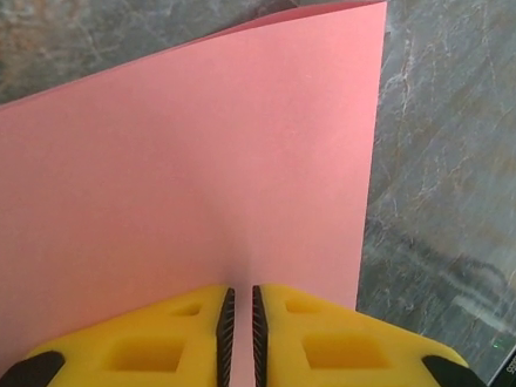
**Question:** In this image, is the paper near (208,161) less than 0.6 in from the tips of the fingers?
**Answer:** No

